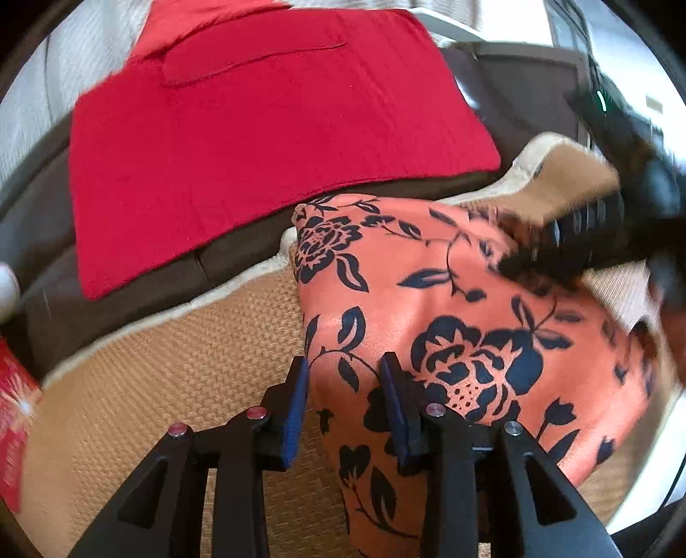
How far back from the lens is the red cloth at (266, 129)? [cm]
Around 36.5 cm.
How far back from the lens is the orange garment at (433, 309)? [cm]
Around 13.6 cm.
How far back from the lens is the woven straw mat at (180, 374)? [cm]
Around 23.8 cm.
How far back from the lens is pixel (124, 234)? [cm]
Around 31.7 cm.
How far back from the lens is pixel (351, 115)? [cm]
Around 40.4 cm.
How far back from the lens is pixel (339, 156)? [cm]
Around 41.1 cm.
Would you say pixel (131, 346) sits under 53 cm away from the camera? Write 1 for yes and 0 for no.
1
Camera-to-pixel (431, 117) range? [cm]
Around 45.3 cm.
